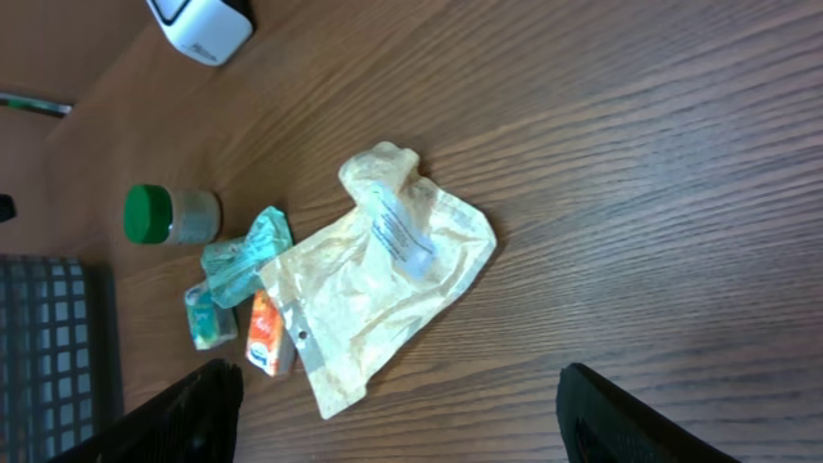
### Suppose an object were set at the exact midpoint of the packet at (364, 282) and the jar lid. Would it show up right of the packet at (364, 282) in the image?
No

### Mirror the photo across its vertical centre line. From the packet at (364, 282), which way is the jar lid now, right or left?
Right

